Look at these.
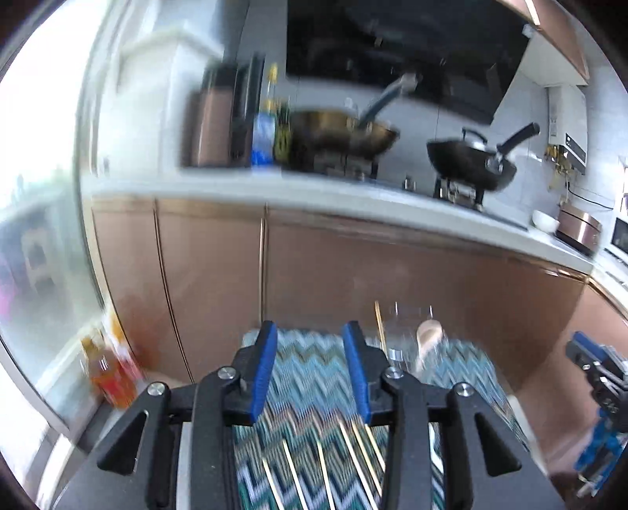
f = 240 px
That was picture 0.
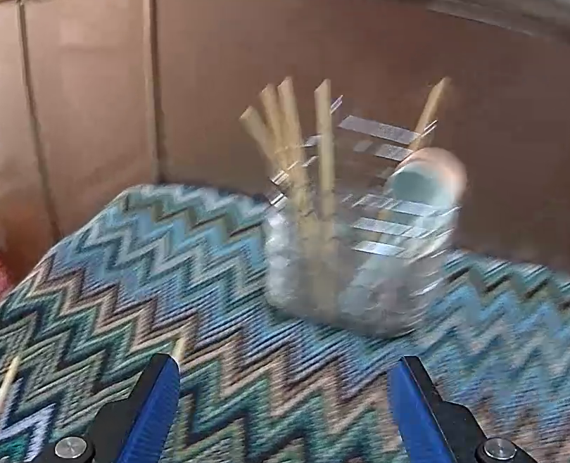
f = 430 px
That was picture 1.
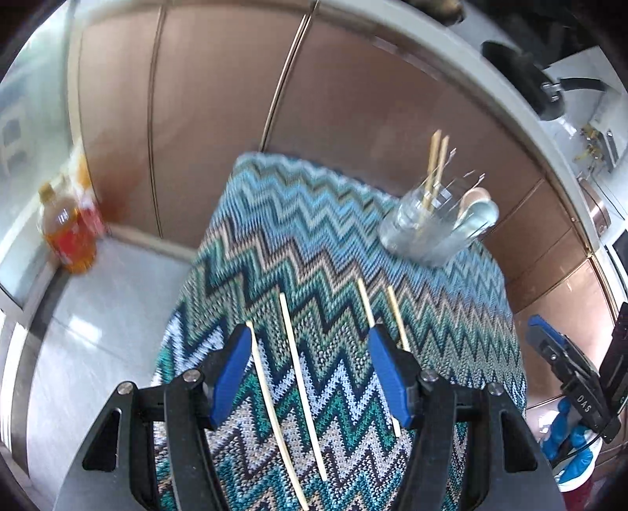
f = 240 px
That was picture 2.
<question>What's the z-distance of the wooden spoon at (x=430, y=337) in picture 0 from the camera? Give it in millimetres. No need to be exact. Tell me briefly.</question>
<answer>Maybe 372 mm.</answer>
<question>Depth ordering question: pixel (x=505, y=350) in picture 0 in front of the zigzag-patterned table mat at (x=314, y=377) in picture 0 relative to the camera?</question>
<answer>no</answer>
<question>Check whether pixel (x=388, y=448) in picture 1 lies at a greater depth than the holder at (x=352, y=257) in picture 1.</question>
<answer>no</answer>
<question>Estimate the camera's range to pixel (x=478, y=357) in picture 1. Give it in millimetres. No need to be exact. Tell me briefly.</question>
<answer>Close to 322 mm.</answer>
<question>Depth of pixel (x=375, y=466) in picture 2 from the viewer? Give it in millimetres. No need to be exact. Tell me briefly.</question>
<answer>It's roughly 172 mm from the lens.</answer>
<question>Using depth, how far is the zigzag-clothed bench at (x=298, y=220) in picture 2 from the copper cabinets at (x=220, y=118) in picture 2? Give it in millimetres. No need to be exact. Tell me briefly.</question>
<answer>251 mm or so.</answer>
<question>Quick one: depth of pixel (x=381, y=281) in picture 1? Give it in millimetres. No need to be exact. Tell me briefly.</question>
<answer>About 320 mm from the camera.</answer>
